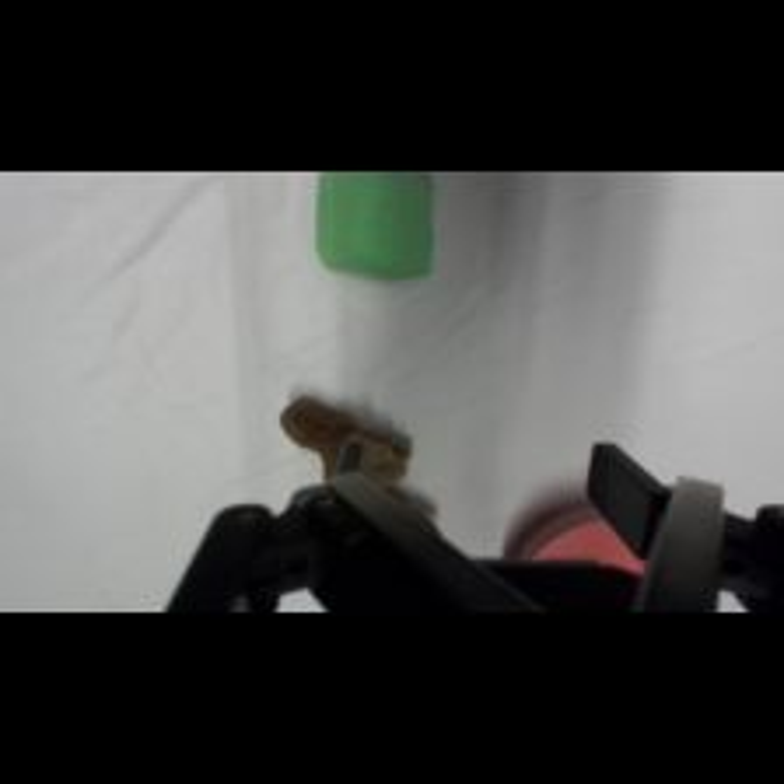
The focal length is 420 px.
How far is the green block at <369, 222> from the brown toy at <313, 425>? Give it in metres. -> 0.183 metres
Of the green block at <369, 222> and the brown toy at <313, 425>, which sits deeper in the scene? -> the brown toy
